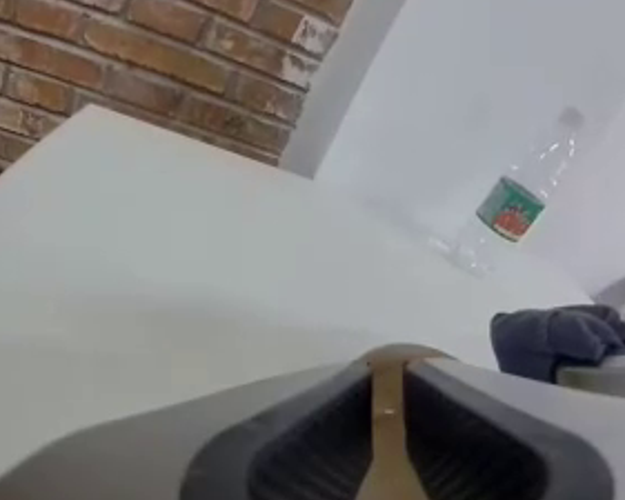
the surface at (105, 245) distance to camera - 7.8 inches
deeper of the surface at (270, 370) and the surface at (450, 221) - the surface at (450, 221)
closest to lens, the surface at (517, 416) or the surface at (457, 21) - the surface at (517, 416)
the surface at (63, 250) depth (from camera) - 7.1 inches
